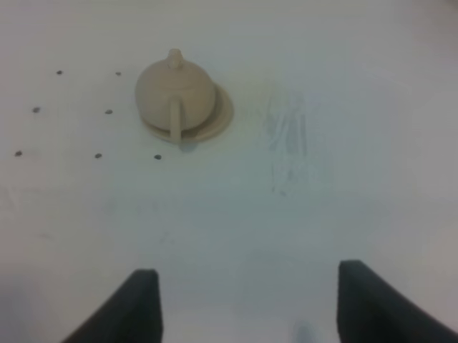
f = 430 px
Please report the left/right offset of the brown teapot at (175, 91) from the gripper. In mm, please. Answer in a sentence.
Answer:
Laterally, the brown teapot at (175, 91) lies away from the gripper tips by 58 mm to the left.
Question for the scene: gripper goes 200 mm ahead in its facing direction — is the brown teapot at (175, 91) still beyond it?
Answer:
yes
